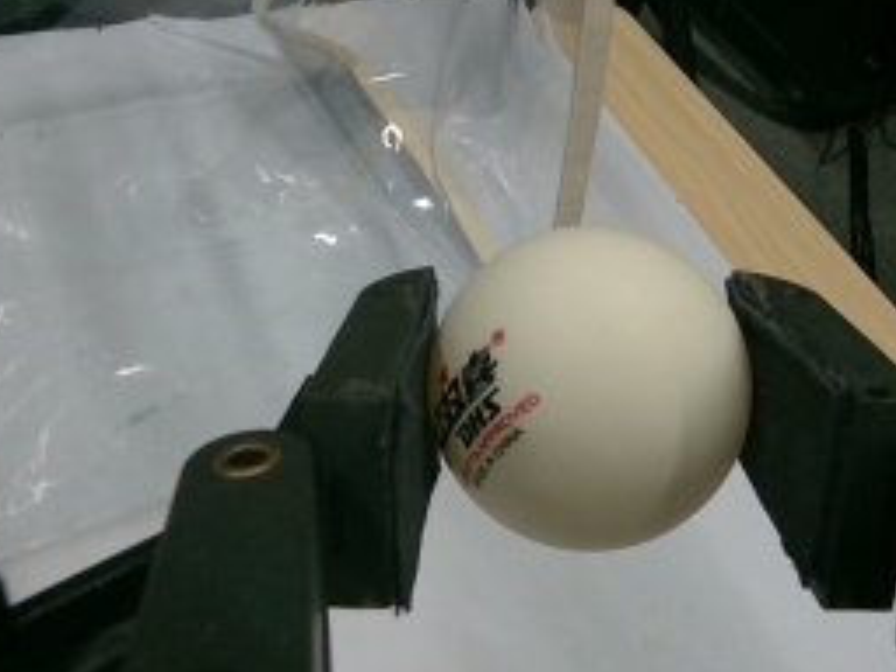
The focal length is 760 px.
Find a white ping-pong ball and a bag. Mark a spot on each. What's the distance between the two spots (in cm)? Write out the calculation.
White ping-pong ball: pixel (589, 386), depth ≈ 8.1 cm
Bag: pixel (180, 99), depth ≈ 37.6 cm
Offset in the image plane ≈ 20.4 cm
Depth offset = 37.6 − 8.1 = 29.5 cm
Straight-line distance = √(offset in the image plane² + depth offset²) = √(20.4² + 29.5²) = 35.9 cm
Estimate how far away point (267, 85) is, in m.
0.395
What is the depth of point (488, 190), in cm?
38.0
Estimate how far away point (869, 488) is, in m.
0.073
